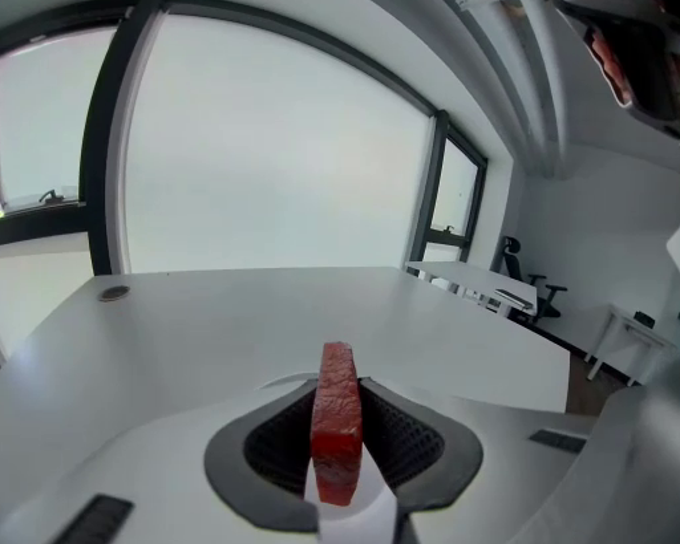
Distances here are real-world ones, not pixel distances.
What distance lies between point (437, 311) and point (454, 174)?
1.503 m

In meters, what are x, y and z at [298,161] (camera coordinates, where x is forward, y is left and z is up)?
(0.803, 0.179, 0.482)

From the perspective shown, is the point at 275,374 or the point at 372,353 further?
the point at 372,353

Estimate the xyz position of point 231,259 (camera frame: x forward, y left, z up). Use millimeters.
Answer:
(783, 454, 56)

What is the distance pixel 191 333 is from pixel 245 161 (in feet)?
2.319

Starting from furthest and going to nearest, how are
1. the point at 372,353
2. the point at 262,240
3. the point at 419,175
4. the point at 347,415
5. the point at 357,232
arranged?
the point at 419,175
the point at 357,232
the point at 262,240
the point at 372,353
the point at 347,415

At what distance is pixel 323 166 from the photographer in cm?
87.6

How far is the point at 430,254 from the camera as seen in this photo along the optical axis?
1581 mm

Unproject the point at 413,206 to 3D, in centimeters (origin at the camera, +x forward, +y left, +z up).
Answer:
(132.1, -51.0, 46.0)

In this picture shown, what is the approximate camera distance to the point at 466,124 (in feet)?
3.672

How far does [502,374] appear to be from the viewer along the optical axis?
0.789ft

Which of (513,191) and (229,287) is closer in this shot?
(229,287)

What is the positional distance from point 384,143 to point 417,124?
0.356m

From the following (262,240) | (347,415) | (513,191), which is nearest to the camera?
(347,415)

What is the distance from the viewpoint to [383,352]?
275 millimetres

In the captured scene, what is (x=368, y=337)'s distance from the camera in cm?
30.5

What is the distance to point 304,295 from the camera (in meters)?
0.412

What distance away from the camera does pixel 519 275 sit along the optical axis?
5.594 feet

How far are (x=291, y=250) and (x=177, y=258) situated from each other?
19.28 inches

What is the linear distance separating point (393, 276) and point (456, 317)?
0.874 feet

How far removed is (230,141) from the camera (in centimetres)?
62.9

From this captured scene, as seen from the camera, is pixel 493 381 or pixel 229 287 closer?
pixel 493 381

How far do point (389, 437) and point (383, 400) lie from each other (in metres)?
0.017
